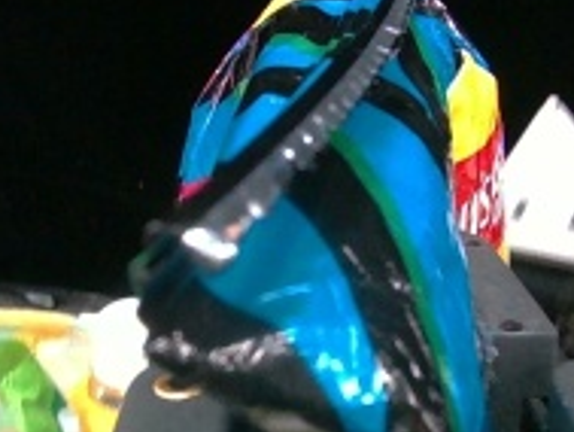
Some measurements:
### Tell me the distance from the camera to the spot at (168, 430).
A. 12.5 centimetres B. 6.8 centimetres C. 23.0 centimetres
B

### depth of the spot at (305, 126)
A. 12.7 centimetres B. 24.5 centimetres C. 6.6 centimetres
C

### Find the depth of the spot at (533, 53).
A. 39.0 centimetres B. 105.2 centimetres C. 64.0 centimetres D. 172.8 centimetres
B

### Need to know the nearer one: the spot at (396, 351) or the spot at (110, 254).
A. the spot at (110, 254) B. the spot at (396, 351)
B

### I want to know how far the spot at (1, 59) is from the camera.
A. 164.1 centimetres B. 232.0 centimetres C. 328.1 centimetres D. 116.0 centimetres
D

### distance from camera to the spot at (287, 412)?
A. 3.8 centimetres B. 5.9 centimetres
B

